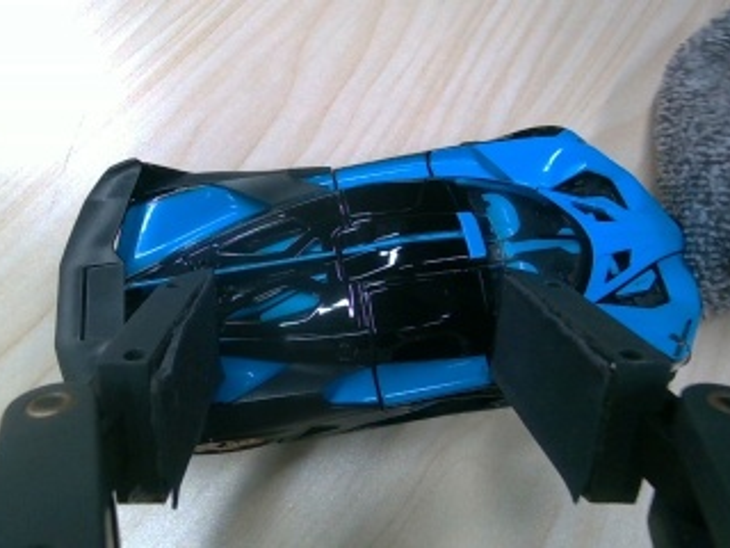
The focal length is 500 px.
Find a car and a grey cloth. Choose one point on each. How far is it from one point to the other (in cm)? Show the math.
Car: pixel (359, 254), depth ≈ 11.1 cm
Grey cloth: pixel (722, 124), depth ≈ 13.7 cm
Difference across the image ≈ 11.1 cm
Depth difference = 13.7 - 11.1 = 2.6 cm
Straight-line distance = sqrt(difference across the image^2 + depth difference^2) = sqrt(11.1^2 + 2.6^2) = 11.4 cm
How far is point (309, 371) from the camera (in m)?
0.106
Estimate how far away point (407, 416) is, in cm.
11.6
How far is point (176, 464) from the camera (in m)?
0.072
